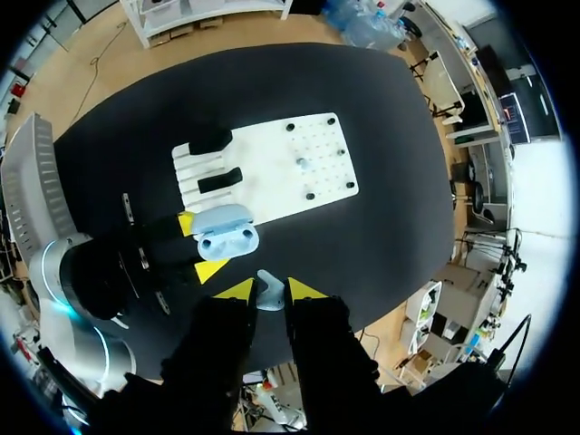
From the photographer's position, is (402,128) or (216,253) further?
(402,128)

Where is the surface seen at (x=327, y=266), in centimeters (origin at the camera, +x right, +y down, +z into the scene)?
(9.1, 10.3, 33.6)

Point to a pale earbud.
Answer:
(270, 293)

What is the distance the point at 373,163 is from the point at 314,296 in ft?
1.092

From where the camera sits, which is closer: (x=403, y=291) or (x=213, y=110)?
(x=213, y=110)

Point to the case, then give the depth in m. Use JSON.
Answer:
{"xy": [227, 237], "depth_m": 0.143}

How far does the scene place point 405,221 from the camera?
1.214 ft

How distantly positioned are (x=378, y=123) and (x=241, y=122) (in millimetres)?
285

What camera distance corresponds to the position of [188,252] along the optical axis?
0.286 metres

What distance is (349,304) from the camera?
35.4 centimetres

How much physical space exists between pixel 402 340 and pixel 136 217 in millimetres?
2121

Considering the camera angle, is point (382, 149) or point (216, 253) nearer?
point (216, 253)

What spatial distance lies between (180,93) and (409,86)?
0.579 meters

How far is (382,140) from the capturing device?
34.6 centimetres

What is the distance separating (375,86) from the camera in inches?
13.36

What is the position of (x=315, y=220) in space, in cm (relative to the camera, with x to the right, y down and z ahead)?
(6.4, 1.6, 32.5)

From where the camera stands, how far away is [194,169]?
0.275m

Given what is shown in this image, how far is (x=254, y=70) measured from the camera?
0.287m

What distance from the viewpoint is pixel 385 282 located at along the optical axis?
36.9cm
